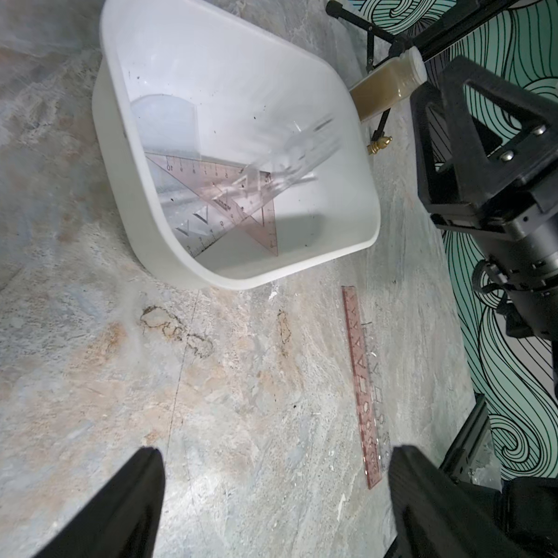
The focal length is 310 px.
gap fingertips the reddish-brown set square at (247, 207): 21.3 centimetres
